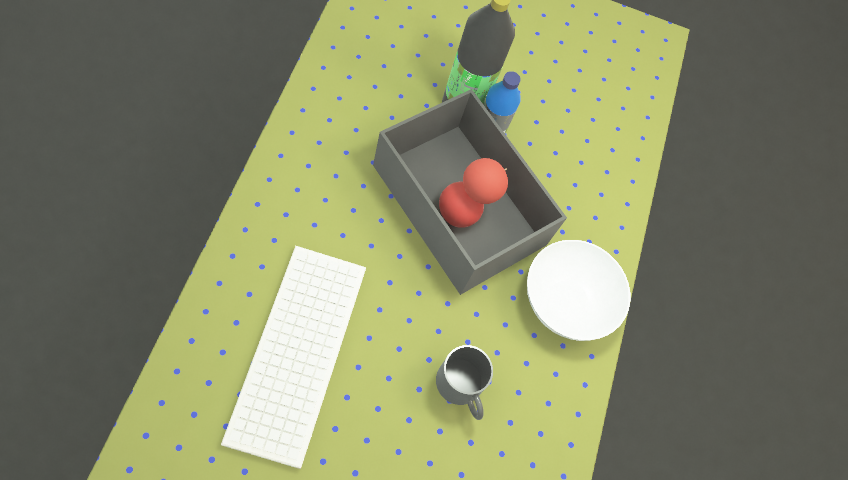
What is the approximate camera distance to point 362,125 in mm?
1518

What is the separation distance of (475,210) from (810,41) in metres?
1.877

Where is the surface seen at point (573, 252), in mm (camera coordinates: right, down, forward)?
(273, 23, 1436)

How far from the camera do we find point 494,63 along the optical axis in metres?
1.389

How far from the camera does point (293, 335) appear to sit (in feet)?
4.300

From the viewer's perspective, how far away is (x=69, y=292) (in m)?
1.932

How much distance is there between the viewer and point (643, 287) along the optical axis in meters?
2.188

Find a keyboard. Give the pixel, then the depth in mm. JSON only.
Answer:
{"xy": [295, 358], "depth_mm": 1298}

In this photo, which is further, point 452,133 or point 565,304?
point 452,133

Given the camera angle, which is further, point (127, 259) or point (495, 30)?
point (127, 259)

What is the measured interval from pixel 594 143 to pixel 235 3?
130.5 cm

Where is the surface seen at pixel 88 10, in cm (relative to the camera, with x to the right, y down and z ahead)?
(-97.1, -66.4, 227.2)

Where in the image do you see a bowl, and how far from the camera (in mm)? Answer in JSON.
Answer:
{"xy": [578, 290], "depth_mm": 1442}

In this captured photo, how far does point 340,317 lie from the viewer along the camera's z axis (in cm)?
133.9

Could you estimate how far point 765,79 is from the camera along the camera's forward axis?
2574 mm

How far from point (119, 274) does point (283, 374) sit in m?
0.881

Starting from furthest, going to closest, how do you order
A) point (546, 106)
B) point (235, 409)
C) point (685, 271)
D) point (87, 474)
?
point (685, 271) → point (87, 474) → point (546, 106) → point (235, 409)

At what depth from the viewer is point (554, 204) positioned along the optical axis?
1374 millimetres

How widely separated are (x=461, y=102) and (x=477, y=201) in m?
0.212
